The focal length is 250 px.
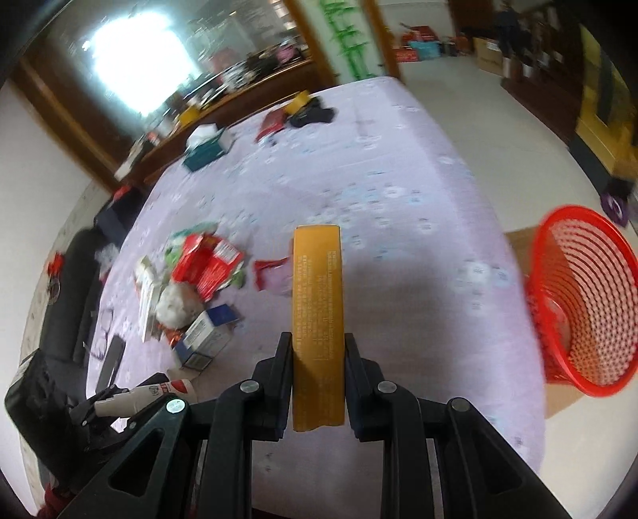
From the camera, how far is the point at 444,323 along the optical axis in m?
0.19

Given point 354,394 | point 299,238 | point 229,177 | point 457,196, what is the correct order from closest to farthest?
1. point 354,394
2. point 299,238
3. point 457,196
4. point 229,177

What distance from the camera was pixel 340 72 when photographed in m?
0.76

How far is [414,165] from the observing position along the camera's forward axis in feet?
0.98

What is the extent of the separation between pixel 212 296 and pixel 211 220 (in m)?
0.18

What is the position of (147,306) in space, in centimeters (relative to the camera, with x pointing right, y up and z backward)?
(-24.5, -4.5, -29.6)

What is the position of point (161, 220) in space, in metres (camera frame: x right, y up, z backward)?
(-0.414, 0.151, -0.555)

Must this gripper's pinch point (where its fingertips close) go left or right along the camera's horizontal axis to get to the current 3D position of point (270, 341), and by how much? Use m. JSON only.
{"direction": "left", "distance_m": 0.049}

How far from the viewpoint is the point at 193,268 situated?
29.6 cm

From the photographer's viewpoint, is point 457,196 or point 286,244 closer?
point 457,196

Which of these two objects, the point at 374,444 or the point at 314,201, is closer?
the point at 374,444

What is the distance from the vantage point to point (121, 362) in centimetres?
36.3

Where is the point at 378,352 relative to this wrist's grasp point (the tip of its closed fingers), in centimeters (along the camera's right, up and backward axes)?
(5.7, -3.3, -8.0)

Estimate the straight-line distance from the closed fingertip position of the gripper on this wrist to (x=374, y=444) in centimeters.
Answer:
12.4

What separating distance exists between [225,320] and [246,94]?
34.14 inches

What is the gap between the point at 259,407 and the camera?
7.2cm

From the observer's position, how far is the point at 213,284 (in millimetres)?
319

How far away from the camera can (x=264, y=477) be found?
0.18 meters

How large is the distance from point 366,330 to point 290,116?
0.56m

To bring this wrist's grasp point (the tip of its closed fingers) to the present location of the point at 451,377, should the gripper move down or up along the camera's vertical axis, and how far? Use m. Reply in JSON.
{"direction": "down", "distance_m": 0.049}

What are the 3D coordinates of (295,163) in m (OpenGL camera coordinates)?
(-0.035, 0.206, -0.413)

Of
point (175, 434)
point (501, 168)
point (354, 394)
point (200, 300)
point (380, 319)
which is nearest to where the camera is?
point (175, 434)

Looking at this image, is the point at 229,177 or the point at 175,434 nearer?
the point at 175,434

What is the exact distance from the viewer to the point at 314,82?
704 mm

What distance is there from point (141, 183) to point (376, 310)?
1507 mm

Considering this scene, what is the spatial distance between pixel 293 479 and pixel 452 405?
194mm

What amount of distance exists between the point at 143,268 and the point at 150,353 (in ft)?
0.47
